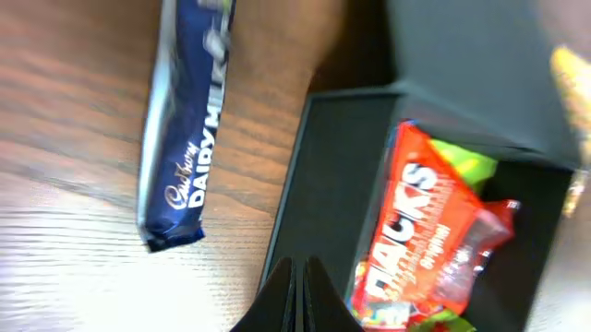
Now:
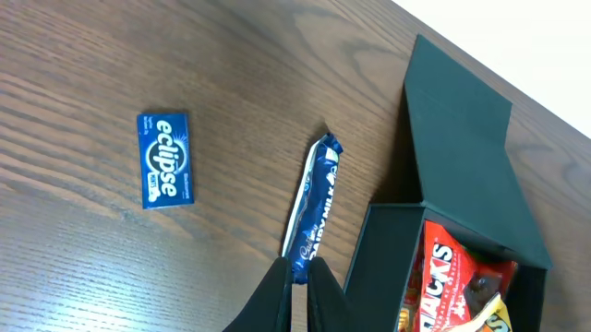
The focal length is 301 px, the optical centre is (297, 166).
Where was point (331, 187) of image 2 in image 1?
[217, 65]
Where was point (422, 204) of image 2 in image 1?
[398, 87]
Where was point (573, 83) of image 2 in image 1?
out of view
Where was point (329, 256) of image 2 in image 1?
[241, 188]
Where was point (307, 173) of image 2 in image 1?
[169, 39]
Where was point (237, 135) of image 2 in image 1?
out of view
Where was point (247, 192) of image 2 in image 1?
[39, 88]
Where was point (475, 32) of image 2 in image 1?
out of view
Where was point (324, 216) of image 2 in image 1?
[209, 123]
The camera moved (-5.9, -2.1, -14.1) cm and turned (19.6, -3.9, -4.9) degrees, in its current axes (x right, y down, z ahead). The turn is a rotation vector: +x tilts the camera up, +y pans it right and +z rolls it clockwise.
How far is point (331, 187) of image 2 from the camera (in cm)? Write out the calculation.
In image 1: (217, 65)
Lens distortion: small
With the camera's turn undone = (217, 65) rotated by (-19.6, 3.9, 4.9) degrees = (246, 167)
Disparity in x = 246 - 331 = -85 px
Pixels from centre = 246 - 297 = -51 px
Depth = (focal length * move right - pixels from centre * move ahead) / disparity = (301 * (-5.9) - (-51) * (-14.1)) / (-85) = (-1775.9 - 719.1) / (-85) = -2495 / (-85) = 29.4 cm
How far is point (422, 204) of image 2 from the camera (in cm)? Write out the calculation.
In image 1: (398, 87)
Lens distortion: small
With the camera's turn undone = (398, 87) rotated by (-19.6, 3.9, 4.9) degrees = (421, 201)
Disparity in y = 201 - 204 = -3 px, too small to triangulate
Depth ≈ 27.1 cm
